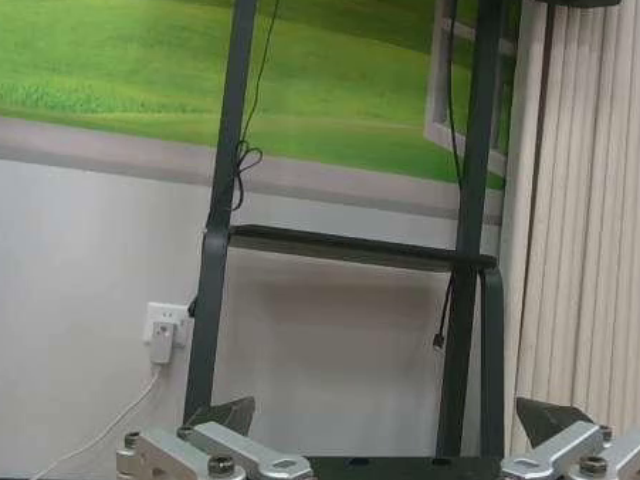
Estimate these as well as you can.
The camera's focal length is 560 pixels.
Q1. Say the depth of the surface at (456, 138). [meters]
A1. 1.296 meters.

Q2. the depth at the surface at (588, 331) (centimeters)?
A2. 114.9 centimeters.

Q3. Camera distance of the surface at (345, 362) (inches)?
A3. 48.0 inches.

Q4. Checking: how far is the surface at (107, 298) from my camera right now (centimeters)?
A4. 115.8 centimeters.

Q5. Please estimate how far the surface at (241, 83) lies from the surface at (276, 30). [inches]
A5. 9.1 inches.

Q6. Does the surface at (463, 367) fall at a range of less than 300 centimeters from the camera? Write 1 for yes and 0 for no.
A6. 1

